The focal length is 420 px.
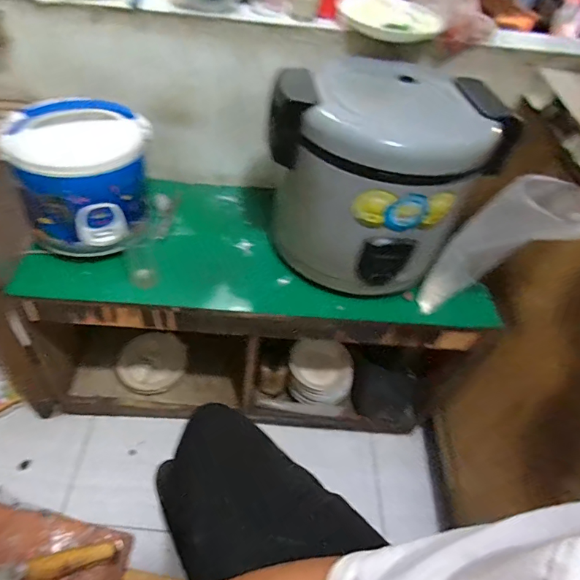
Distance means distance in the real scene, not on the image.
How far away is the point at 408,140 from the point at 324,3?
0.339 metres

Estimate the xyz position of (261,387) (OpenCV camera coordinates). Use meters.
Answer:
(-0.083, 0.269, 1.164)

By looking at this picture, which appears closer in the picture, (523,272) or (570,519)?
(570,519)

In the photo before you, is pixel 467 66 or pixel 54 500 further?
pixel 54 500

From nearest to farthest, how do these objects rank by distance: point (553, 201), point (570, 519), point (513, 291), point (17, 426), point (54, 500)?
point (570, 519) < point (553, 201) < point (513, 291) < point (54, 500) < point (17, 426)

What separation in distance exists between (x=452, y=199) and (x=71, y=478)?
109.9cm

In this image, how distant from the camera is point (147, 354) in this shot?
1264 mm

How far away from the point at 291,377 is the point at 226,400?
0.680 feet

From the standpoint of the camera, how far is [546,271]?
0.781 meters

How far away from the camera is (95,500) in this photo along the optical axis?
1.028 metres

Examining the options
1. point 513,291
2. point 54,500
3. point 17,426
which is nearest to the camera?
point 513,291

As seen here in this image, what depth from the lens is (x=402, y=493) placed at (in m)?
1.191

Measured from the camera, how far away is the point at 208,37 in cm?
86.1

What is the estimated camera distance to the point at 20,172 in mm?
712

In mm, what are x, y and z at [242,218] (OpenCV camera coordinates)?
(-122, -179, 1049)

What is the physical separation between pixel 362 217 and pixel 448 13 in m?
0.458

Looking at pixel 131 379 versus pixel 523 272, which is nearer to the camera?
pixel 523 272

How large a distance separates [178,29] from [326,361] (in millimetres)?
822

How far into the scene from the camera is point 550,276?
0.778m

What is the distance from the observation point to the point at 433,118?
2.568 feet

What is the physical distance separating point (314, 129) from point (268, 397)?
0.749 metres

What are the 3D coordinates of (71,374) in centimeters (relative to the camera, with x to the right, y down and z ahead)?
(-61.2, 23.6, 112.8)

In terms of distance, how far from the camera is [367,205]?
716mm
